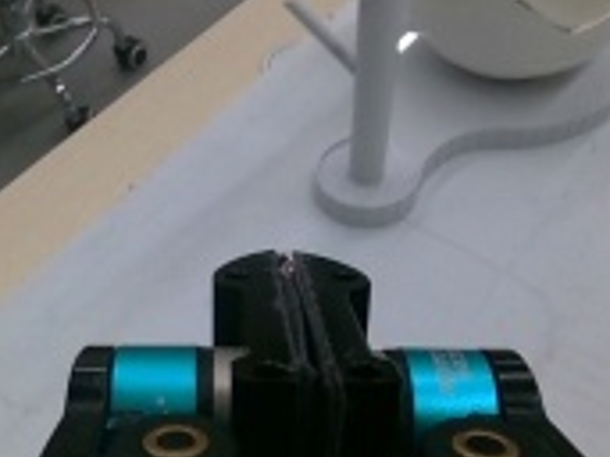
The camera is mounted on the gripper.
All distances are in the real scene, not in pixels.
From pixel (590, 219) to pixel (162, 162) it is 24.5 centimetres.
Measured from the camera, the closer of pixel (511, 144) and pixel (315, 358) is pixel (315, 358).
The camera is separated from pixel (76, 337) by 38.9 centimetres.
